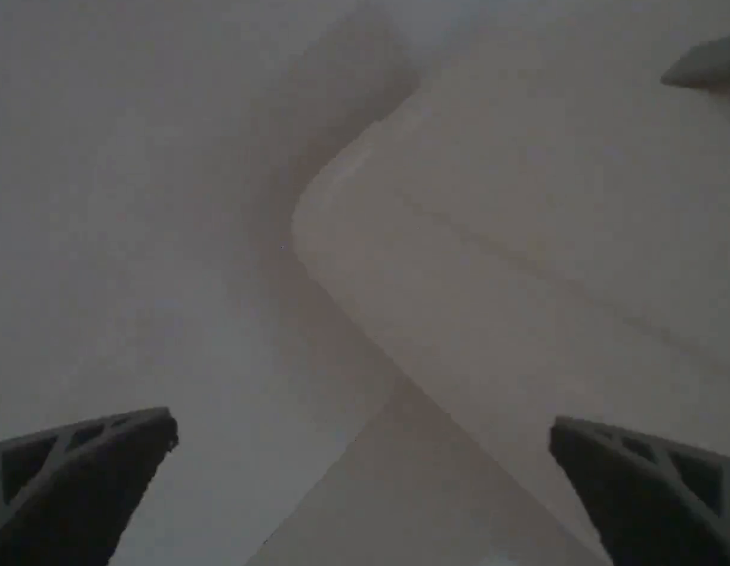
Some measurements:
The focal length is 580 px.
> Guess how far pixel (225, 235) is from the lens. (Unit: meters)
approx. 0.376 m
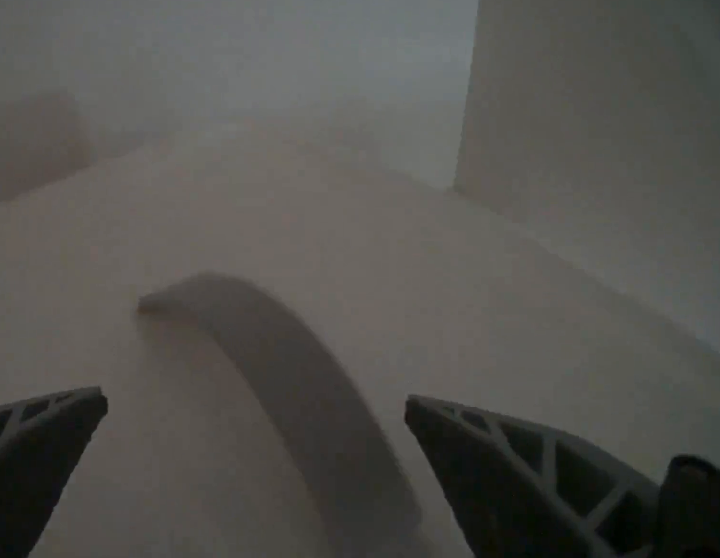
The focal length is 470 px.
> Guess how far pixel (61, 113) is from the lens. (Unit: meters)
approx. 0.336 m
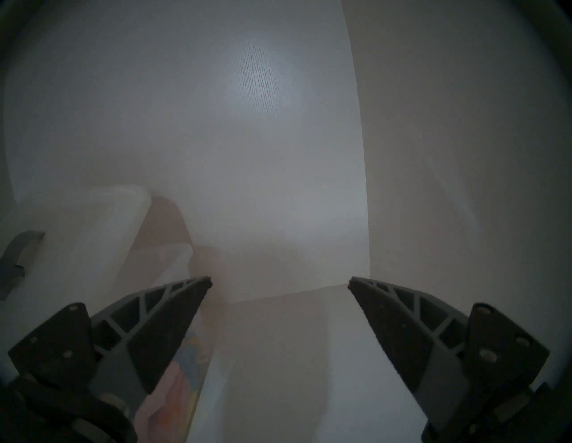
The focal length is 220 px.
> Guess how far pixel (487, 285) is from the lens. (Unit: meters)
approx. 0.185 m
